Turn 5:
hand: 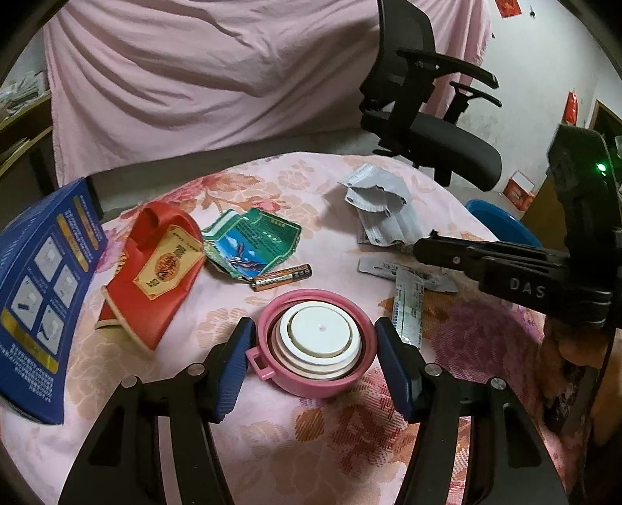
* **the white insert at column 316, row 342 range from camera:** 100 mm
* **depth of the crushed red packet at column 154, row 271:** 122 mm
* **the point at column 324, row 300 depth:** 127 mm
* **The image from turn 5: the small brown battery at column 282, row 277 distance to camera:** 158 mm
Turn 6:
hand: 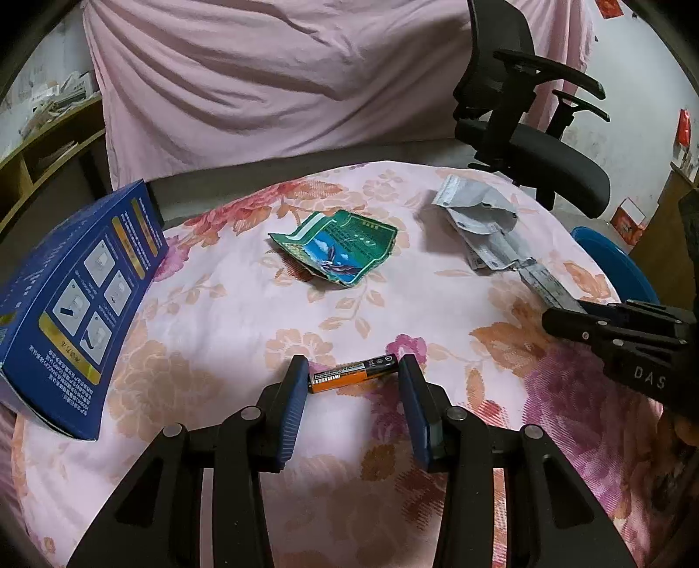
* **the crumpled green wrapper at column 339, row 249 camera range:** 183 mm
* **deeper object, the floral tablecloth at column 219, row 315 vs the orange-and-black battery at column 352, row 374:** The floral tablecloth
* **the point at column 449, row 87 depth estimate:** 708 mm
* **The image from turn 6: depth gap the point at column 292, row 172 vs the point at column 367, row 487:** 916 mm
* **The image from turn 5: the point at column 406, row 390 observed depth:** 65 mm
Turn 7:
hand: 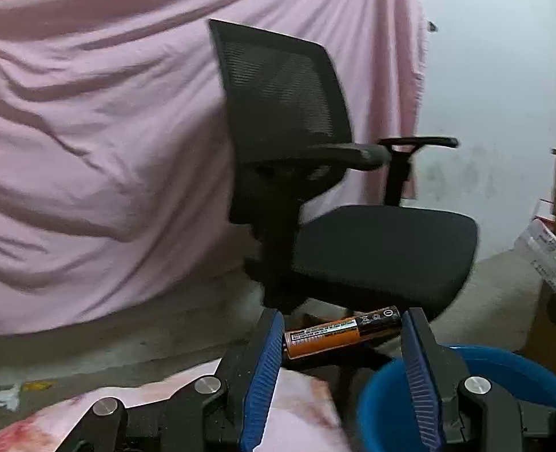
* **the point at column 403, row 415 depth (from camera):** 400 mm
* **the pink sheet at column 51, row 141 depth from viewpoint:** 810 mm
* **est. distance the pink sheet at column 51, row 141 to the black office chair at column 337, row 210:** 834 mm
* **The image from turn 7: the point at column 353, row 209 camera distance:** 941 mm
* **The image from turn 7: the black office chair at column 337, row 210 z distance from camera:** 946 mm
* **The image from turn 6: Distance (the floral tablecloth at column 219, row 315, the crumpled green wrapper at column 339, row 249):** 90 mm
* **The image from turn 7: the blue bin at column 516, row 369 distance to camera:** 364 mm
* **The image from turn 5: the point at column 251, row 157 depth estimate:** 1011 mm
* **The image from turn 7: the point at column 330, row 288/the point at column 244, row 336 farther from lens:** The point at column 244, row 336
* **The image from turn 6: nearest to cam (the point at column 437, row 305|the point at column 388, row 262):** The point at column 437, row 305
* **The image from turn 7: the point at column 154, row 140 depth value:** 919 mm
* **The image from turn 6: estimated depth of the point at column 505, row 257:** 186 mm
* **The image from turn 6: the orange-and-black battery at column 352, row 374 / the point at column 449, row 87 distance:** 1045 mm
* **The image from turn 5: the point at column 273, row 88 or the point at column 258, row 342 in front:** The point at column 258, row 342
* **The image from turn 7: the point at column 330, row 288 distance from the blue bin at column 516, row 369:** 317 mm
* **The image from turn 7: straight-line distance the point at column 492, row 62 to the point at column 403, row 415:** 1697 mm
